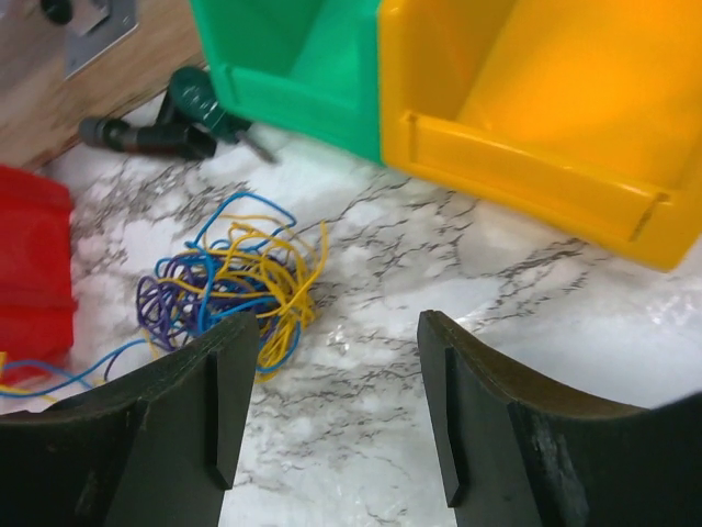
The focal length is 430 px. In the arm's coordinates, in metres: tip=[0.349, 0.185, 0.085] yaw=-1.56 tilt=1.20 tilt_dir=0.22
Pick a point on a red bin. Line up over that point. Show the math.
Red bin: pixel (37, 306)
Spot straight below the gripper: (409, 340)
Gap right in the picture: about -0.271 m
Gap up in the picture: about 0.036 m
Picture right, in the arm's axes = (cos(yaw), sin(yaw)) = (cos(-1.56), sin(-1.56)) = (0.011, -1.000)
Picture up, in the arm's axes = (-sin(yaw), cos(yaw)) = (1.000, 0.011)
Move = gap right * picture right + gap up * picture up = -0.271 * (0.011, -1.000) + 0.036 * (1.000, 0.011) = (0.033, 0.271) m
Goal = tip + move = (0.349, 0.185) + (0.033, 0.271) = (0.382, 0.456) m
Length of the move = sqrt(0.033^2 + 0.271^2) = 0.273 m
Lined up already (within 0.02 m)? 0.273 >= 0.02, so no
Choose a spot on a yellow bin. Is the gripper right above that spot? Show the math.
Yellow bin: pixel (552, 109)
Spot straight below the gripper: (409, 340)
Gap right in the picture: about 0.077 m
Gap up in the picture: about 0.098 m
Picture right, in the arm's axes = (cos(yaw), sin(yaw)) = (cos(-1.56), sin(-1.56)) = (0.011, -1.000)
Picture up, in the arm's axes = (-sin(yaw), cos(yaw)) = (1.000, 0.011)
Move = gap right * picture right + gap up * picture up = 0.077 * (0.011, -1.000) + 0.098 * (1.000, 0.011) = (0.099, -0.076) m
Goal = tip + move = (0.349, 0.185) + (0.099, -0.076) = (0.448, 0.109) m
Length of the move = sqrt(0.099^2 + (-0.076)^2) = 0.125 m
Lined up (within 0.02 m)? 0.125 >= 0.02, so no
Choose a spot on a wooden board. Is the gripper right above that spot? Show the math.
Wooden board: pixel (42, 107)
Spot straight below the gripper: (409, 340)
Gap right in the picture: about -0.345 m
Gap up in the picture: about 0.235 m
Picture right, in the arm's axes = (cos(yaw), sin(yaw)) = (cos(-1.56), sin(-1.56)) = (0.011, -1.000)
Picture up, in the arm's axes = (-sin(yaw), cos(yaw)) = (1.000, 0.011)
Move = gap right * picture right + gap up * picture up = -0.345 * (0.011, -1.000) + 0.235 * (1.000, 0.011) = (0.231, 0.348) m
Goal = tip + move = (0.349, 0.185) + (0.231, 0.348) = (0.580, 0.533) m
Length of the move = sqrt(0.231^2 + 0.348^2) = 0.418 m
Lined up (within 0.02 m)? 0.418 >= 0.02, so no
